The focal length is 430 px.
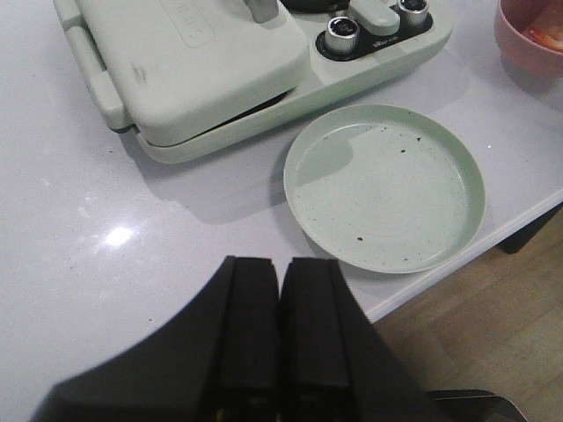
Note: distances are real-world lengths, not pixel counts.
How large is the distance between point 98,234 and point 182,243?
0.250 feet

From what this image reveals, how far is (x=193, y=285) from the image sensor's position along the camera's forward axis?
1.204 ft

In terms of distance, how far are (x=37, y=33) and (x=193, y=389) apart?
590 mm

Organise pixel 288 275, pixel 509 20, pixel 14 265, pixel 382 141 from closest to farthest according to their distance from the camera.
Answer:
1. pixel 288 275
2. pixel 14 265
3. pixel 382 141
4. pixel 509 20

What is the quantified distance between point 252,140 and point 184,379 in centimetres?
38.9

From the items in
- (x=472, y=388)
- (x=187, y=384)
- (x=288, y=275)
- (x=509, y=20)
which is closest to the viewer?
(x=187, y=384)

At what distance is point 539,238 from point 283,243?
1154mm

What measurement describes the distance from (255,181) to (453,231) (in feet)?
0.614

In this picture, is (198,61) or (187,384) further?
(198,61)

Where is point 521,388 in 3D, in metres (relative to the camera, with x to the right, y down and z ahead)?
(0.578, 0.476, 1.052)

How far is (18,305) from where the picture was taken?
35.7cm

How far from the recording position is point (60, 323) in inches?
13.76

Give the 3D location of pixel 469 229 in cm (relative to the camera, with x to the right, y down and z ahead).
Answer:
(16.3, 3.3, 37.8)

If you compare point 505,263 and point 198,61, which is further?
point 505,263

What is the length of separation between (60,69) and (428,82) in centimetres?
42.0

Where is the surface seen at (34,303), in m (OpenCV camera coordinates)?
(-0.203, 0.092, 0.358)

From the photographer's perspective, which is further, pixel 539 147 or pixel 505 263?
pixel 505 263

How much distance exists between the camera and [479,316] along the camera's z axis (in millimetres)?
1144

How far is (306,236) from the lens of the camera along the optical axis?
391mm

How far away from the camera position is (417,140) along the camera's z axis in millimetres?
440

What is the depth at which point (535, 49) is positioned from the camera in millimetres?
441

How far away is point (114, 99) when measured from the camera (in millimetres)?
365

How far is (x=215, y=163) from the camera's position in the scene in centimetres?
43.2
